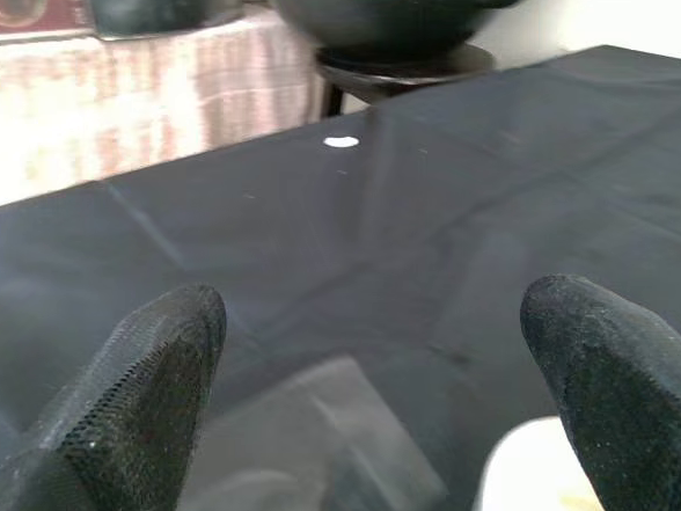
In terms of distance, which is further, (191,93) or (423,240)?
(191,93)

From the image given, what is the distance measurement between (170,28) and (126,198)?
1.683 feet

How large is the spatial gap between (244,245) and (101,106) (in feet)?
1.858

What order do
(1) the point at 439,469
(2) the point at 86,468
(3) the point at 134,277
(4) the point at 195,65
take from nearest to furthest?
(2) the point at 86,468 → (1) the point at 439,469 → (3) the point at 134,277 → (4) the point at 195,65

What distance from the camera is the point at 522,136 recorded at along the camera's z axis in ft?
1.158

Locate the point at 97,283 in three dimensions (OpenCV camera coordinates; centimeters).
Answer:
(-10.7, 1.2, 20.5)

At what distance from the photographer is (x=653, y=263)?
227 mm

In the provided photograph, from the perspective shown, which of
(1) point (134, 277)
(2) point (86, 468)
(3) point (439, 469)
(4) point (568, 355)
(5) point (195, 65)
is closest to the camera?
(2) point (86, 468)

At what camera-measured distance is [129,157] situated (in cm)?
72.7

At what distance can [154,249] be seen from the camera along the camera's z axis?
0.226 m

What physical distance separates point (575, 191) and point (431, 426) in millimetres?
197

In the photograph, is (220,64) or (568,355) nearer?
(568,355)

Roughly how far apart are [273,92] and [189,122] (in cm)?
16.1

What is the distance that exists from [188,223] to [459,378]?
0.514 feet

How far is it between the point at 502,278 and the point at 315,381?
101mm

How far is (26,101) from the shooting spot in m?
0.609

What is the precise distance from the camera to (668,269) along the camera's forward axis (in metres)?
0.225

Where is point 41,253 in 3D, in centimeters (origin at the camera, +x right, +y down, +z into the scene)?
(-14.2, -0.1, 22.1)

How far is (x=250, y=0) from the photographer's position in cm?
76.4

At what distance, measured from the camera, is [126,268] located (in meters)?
0.214

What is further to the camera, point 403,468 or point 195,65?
point 195,65

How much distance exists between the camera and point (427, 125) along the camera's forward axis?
36.5 centimetres

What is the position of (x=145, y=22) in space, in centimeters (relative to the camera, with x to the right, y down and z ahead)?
(-26.9, -32.1, 63.8)
